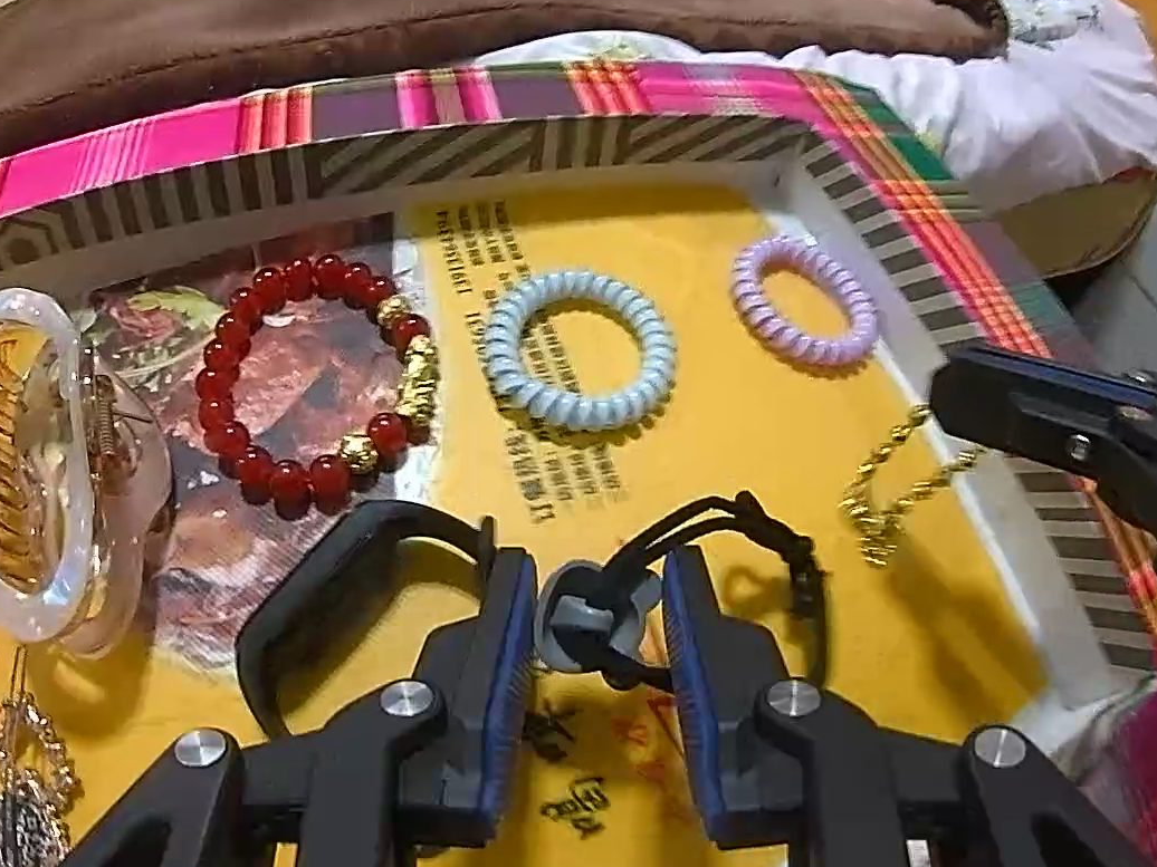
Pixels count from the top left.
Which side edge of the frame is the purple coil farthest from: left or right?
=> left
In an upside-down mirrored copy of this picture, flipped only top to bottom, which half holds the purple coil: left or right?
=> right
